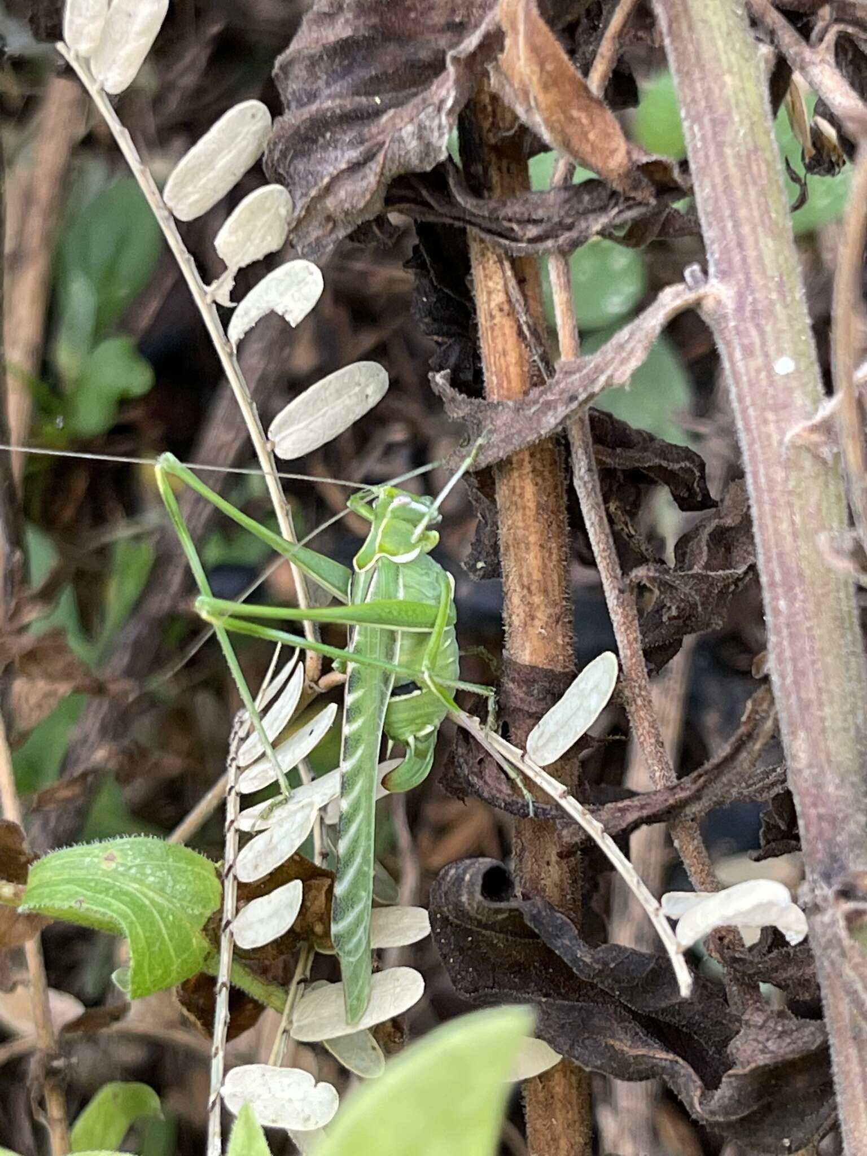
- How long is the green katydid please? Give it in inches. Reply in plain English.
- The real-world length of the green katydid comes to approximately 2.0 inches.
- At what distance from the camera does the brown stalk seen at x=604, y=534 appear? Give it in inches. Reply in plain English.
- In camera coordinates, the brown stalk seen at x=604, y=534 has a depth of 5.6 inches.
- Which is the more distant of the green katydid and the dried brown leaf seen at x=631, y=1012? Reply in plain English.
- Between the green katydid and the dried brown leaf seen at x=631, y=1012, the object deeper in the scene is the green katydid.
